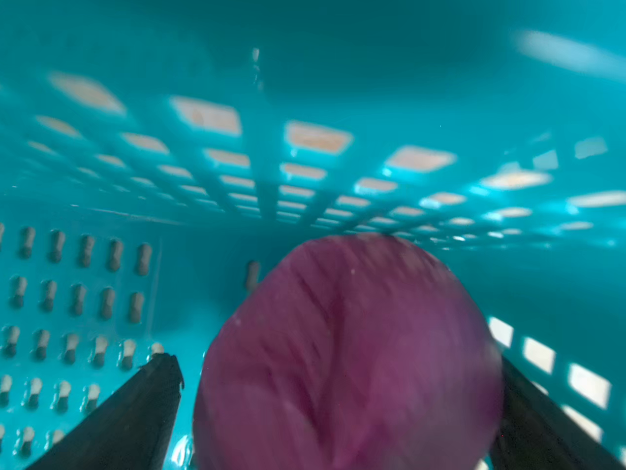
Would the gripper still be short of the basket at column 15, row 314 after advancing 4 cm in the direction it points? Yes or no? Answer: no
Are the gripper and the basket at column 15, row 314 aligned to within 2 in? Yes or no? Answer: no
